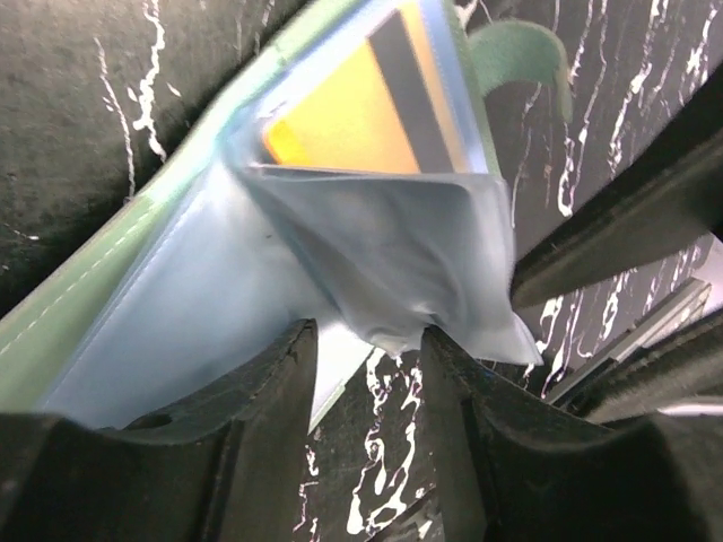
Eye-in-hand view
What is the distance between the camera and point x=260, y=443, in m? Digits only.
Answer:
0.077
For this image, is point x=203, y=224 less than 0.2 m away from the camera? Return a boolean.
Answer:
True
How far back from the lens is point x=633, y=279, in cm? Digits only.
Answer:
37.6
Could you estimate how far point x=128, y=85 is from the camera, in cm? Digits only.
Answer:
9.8
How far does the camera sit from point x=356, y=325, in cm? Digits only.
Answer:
14.6
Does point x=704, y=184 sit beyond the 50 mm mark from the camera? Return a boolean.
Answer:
True
